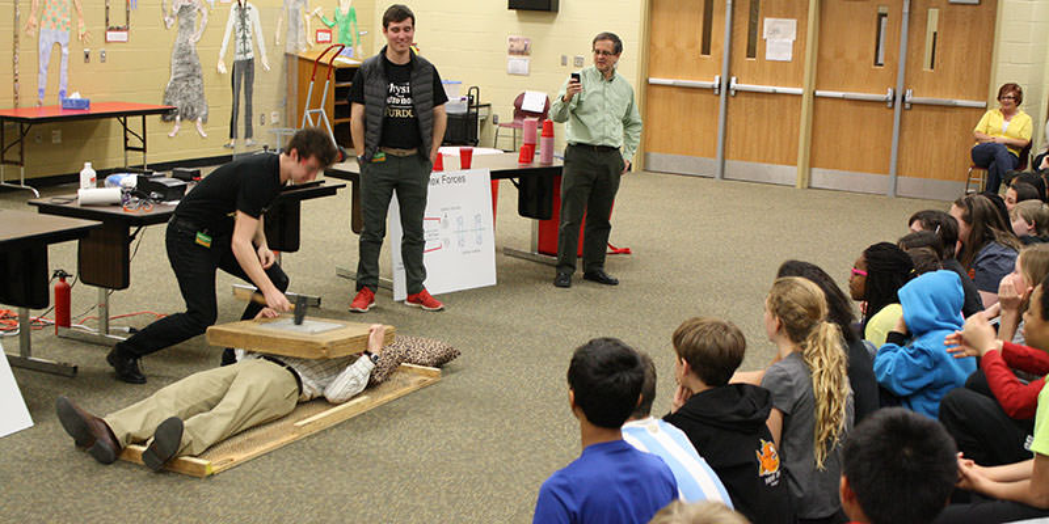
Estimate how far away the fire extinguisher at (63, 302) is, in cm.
536.3
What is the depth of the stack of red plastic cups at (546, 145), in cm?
718.4
